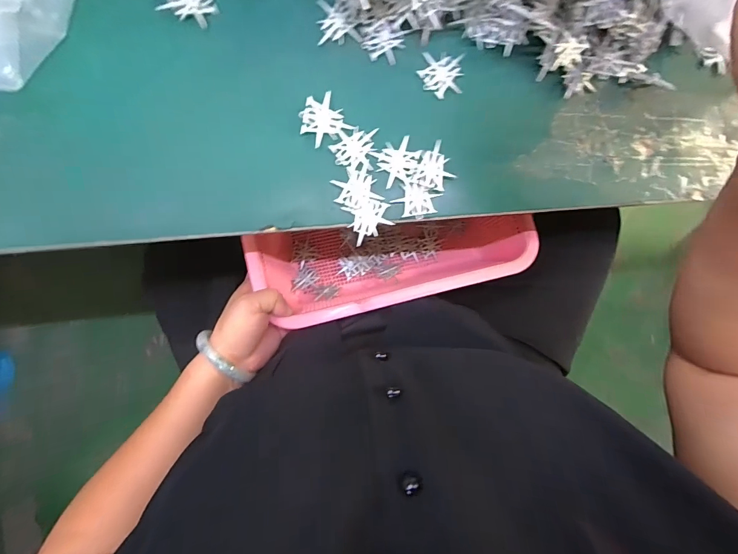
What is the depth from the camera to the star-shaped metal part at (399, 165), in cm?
29.4
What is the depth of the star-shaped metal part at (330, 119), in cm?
28.7
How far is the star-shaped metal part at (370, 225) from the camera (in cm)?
29.6
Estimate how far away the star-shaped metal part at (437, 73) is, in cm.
29.5
